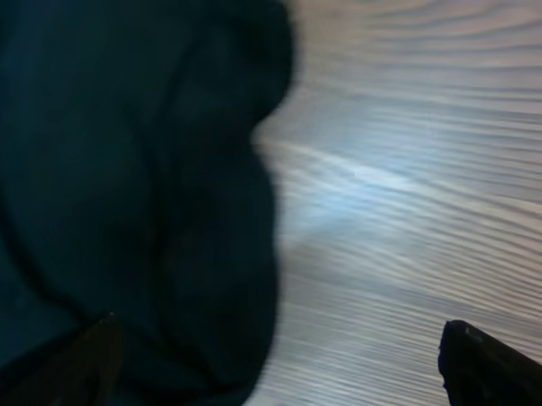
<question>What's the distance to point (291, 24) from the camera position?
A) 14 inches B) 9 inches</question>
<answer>B</answer>
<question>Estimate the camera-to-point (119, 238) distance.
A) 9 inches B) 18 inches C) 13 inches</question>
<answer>A</answer>
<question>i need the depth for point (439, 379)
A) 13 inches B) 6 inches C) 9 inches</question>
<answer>C</answer>
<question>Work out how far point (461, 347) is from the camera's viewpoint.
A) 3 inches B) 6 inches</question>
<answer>A</answer>
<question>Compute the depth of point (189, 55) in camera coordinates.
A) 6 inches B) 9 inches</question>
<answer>B</answer>
